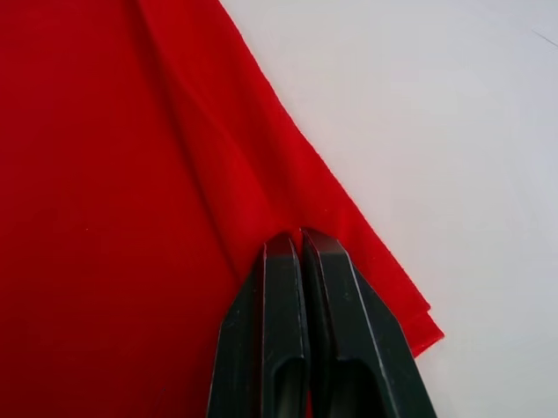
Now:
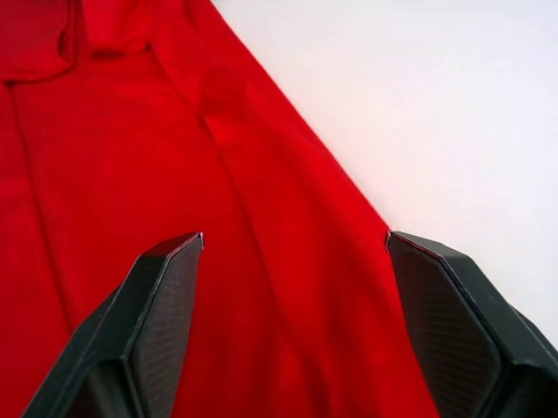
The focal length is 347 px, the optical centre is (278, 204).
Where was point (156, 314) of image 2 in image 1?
on the gripper
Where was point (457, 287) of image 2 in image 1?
on the gripper
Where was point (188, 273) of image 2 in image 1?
on the gripper
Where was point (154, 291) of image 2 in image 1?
on the gripper
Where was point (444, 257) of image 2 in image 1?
on the gripper
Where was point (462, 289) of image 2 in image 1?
on the gripper
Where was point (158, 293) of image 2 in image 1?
on the gripper
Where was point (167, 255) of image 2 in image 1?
on the gripper
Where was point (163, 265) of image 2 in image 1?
on the gripper
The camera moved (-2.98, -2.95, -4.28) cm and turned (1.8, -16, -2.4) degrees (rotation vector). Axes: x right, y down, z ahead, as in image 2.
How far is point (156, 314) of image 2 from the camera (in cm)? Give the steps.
In image 1: it moves with the camera, so can't triangulate
Depth by eye ≈ 6.4 cm
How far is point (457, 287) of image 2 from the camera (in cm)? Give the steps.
In image 1: it moves with the camera, so can't triangulate
Depth by eye ≈ 6.6 cm
